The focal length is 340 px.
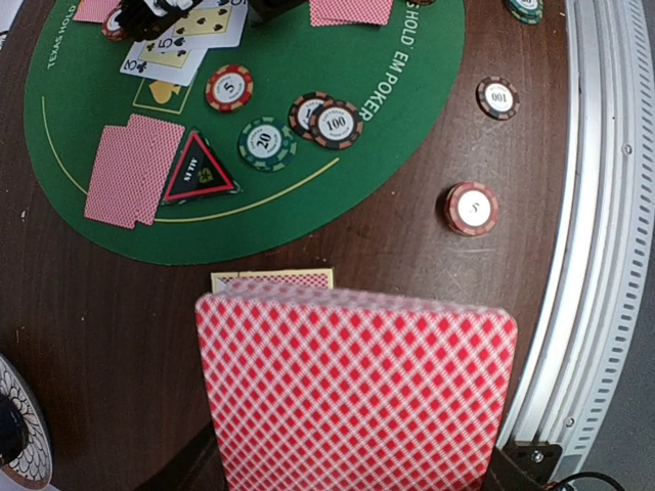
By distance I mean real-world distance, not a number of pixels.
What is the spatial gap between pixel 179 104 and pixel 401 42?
0.196 metres

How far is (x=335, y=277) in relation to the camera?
0.261 metres

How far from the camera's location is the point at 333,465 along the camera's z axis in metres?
0.066

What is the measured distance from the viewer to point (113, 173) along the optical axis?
258 millimetres

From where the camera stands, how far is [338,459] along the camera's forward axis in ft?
0.215

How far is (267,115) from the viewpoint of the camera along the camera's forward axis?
0.831 ft

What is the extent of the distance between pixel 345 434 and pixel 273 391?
17 mm

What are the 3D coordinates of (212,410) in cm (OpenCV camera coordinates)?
(-2.9, 3.6, 7.1)

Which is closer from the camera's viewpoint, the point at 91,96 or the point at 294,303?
the point at 294,303

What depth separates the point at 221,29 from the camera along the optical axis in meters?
0.250

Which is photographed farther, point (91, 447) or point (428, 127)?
point (91, 447)

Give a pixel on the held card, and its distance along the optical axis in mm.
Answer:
(357,394), 62 mm

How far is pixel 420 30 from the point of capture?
247 millimetres

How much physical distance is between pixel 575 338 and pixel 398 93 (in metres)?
0.267

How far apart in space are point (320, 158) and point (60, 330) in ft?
1.023

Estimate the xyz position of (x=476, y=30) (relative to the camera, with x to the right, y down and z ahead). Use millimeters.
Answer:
(126, -204, 248)

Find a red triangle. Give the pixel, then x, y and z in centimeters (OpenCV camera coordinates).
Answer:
[195, 171], at (-10.9, -6.6, 24.7)

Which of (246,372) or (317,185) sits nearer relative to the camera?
(246,372)

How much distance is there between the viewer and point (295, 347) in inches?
2.47
